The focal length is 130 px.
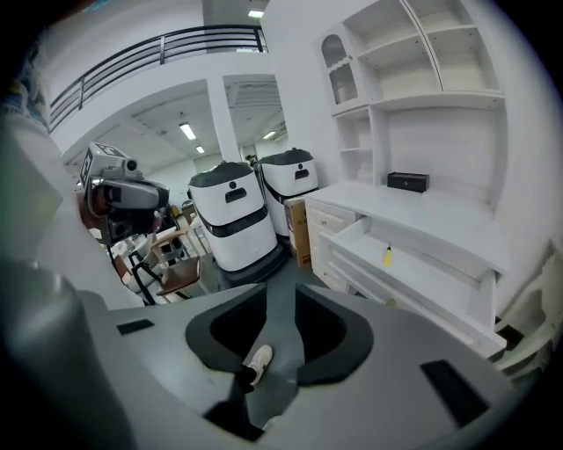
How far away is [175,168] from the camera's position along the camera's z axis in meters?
4.650

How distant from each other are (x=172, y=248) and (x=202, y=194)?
1.541 meters

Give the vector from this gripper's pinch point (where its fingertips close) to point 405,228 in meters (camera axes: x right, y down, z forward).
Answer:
(0.404, -0.035, 0.232)

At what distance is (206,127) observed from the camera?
307.1 centimetres

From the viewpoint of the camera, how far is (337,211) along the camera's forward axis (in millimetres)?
610

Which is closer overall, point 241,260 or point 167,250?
point 241,260

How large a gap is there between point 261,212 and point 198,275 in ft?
2.259

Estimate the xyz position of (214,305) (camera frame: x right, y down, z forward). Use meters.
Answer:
(-0.043, 0.051, 0.069)

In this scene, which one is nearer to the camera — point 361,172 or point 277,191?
point 361,172

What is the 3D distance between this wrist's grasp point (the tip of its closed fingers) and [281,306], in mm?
1023

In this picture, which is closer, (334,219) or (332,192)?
(334,219)

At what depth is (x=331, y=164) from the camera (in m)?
1.249

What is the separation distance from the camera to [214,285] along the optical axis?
4.173ft

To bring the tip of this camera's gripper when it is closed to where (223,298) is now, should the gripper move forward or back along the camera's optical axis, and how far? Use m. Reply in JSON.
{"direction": "back", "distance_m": 0.027}

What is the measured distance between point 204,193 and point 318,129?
123.9 cm

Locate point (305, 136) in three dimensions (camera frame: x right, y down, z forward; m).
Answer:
(0.266, -1.025, 1.409)

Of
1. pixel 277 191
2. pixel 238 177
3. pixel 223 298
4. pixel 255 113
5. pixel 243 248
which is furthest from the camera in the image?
pixel 255 113

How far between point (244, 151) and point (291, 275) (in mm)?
5415

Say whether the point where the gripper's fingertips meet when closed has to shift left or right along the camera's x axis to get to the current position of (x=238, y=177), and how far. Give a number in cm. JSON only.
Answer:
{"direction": "left", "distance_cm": 30.6}

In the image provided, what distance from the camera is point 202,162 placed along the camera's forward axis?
16.553ft

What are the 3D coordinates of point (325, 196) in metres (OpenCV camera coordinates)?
(0.235, -0.147, 0.719)

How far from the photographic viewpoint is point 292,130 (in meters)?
1.576

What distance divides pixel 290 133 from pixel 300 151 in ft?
2.541

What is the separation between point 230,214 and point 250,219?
159mm

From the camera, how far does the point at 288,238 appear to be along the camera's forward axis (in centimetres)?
139.6

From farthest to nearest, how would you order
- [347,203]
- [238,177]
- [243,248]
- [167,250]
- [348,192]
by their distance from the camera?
[167,250], [243,248], [238,177], [348,192], [347,203]

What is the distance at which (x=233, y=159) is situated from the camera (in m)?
1.583
